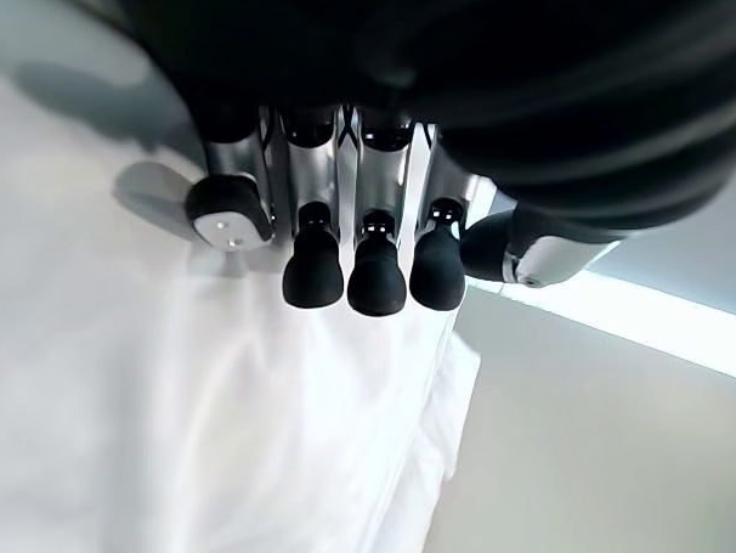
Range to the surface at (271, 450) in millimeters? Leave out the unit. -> 151
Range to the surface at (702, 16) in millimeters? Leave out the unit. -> 45
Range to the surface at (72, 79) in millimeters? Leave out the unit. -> 85
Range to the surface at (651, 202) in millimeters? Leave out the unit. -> 64
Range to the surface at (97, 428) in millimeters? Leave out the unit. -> 105
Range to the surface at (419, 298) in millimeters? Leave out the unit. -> 120
